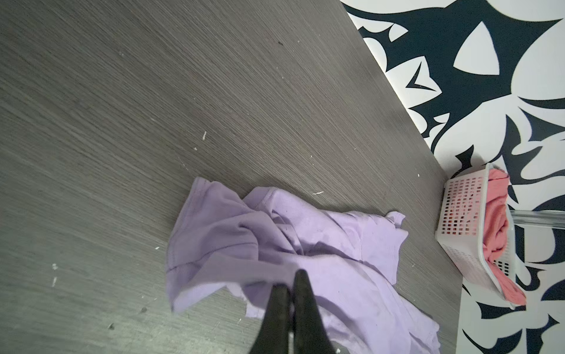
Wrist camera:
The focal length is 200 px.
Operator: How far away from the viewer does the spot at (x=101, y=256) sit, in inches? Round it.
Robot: Roughly 7 inches.
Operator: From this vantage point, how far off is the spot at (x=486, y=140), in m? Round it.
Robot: Roughly 0.51 metres.
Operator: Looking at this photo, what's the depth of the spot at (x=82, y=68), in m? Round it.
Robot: Roughly 0.18 metres.
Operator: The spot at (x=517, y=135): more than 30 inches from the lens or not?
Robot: No.
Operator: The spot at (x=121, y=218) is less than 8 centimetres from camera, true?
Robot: No.
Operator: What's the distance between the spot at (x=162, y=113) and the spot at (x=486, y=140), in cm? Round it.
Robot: Roughly 73 centimetres.
